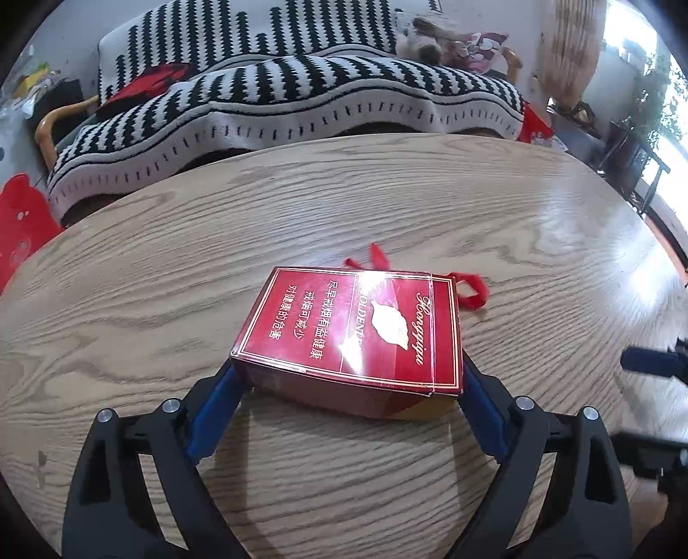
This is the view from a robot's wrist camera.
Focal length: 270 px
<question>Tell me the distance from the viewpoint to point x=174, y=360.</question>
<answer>About 11.8 cm.</answer>
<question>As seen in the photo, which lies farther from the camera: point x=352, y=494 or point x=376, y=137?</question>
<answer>Point x=376, y=137.</answer>
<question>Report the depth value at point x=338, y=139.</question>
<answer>About 27.0 cm.</answer>
